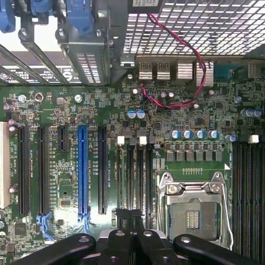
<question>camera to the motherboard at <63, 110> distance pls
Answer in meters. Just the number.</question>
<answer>0.229</answer>
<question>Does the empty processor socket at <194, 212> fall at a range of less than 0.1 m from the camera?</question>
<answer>No.</answer>
